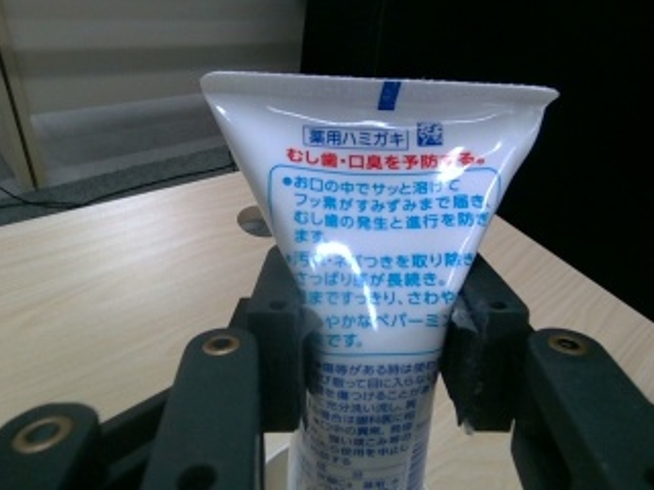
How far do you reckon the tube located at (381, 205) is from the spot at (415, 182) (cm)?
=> ~0.8 centimeters
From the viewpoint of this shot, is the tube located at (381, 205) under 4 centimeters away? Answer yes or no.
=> No
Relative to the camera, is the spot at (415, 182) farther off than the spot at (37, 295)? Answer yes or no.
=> No
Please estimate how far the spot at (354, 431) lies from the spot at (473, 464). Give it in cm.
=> ~23.7 centimeters
